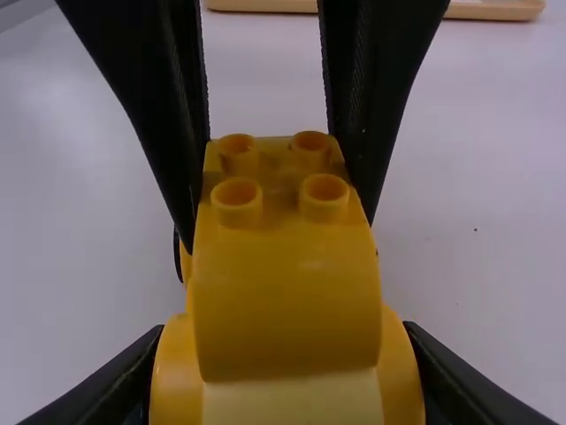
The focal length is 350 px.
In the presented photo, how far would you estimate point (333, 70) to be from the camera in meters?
0.087

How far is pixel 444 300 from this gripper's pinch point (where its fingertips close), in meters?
0.061

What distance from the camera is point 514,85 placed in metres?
0.253

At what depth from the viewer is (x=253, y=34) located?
1.077 feet

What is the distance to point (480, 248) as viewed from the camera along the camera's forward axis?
0.454ft

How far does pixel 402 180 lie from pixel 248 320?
0.131 metres

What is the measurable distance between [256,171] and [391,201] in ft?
0.322

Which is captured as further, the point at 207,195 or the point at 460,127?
the point at 460,127

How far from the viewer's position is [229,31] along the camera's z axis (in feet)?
1.089

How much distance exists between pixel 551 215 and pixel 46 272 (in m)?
0.210

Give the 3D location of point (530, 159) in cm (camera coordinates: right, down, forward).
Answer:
(13.2, -3.0, 18.4)

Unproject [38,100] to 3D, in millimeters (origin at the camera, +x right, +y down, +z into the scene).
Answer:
(-162, -76, 226)

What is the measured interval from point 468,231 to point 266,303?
11.7 centimetres

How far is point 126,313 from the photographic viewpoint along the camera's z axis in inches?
4.55

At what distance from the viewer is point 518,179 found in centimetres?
17.1

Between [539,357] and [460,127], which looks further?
[460,127]

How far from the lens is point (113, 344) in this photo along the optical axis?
108mm

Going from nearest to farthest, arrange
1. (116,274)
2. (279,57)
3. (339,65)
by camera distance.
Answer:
(339,65) < (116,274) < (279,57)

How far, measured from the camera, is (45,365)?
0.103m

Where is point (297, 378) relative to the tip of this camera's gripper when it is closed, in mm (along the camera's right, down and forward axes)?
(2, -4, -29)

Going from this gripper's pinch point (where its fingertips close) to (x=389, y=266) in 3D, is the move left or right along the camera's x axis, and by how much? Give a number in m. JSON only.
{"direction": "right", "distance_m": 0.039}

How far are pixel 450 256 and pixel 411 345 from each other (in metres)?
0.068

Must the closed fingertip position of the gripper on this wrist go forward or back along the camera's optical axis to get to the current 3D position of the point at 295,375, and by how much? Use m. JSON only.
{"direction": "back", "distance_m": 0.029}

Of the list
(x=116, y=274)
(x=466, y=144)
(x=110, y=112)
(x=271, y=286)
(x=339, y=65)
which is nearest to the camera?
(x=271, y=286)

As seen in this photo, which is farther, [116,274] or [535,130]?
[535,130]

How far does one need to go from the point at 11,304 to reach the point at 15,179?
7.8cm

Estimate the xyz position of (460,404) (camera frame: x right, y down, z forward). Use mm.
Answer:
(32, 34, 62)
